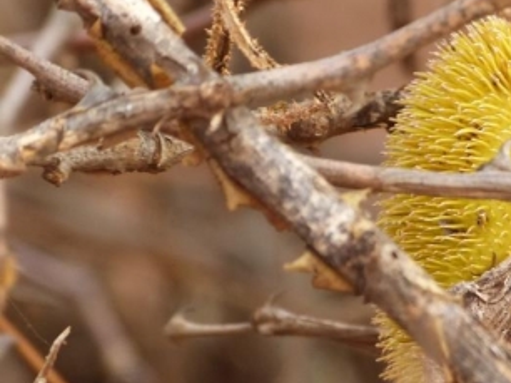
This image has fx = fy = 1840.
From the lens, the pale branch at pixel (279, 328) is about 11.7 inches away.
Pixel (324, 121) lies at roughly 10.6 inches from the camera.
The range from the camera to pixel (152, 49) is 9.0 inches.
